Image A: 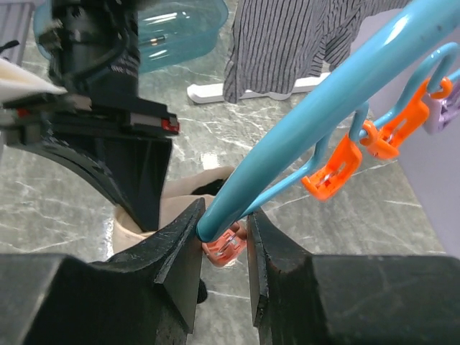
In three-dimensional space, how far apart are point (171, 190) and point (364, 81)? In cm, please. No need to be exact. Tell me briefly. Estimated: 27 cm.
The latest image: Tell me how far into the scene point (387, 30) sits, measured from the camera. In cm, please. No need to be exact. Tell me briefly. Estimated at 7 cm.
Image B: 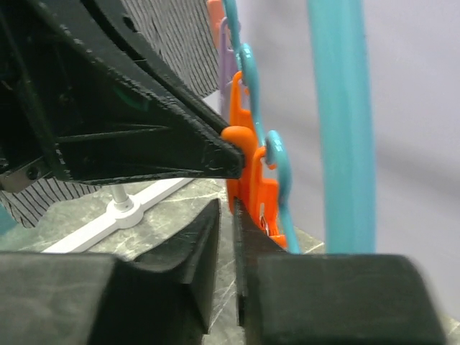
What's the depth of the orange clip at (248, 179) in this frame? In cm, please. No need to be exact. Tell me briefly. The camera is 14 cm from the orange clip at (248, 179).
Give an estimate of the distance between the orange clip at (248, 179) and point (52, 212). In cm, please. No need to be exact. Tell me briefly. Close to 51 cm.
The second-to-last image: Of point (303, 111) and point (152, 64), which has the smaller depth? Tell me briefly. point (303, 111)
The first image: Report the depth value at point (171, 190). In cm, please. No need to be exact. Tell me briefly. Its depth is about 32 cm.
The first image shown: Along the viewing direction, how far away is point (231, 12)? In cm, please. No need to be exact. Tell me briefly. Its depth is about 71 cm.
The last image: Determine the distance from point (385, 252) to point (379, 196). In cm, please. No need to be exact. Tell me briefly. Straight line: 9 cm.
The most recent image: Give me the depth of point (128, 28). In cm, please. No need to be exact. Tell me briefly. Depth: 12 cm.
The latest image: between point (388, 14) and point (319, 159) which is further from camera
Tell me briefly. Point (319, 159) lies farther out.
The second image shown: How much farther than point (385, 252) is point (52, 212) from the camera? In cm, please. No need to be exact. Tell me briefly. About 11 cm further away.
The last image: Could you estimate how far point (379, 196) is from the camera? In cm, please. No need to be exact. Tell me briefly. Depth: 37 cm.
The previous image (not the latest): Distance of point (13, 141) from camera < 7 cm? no
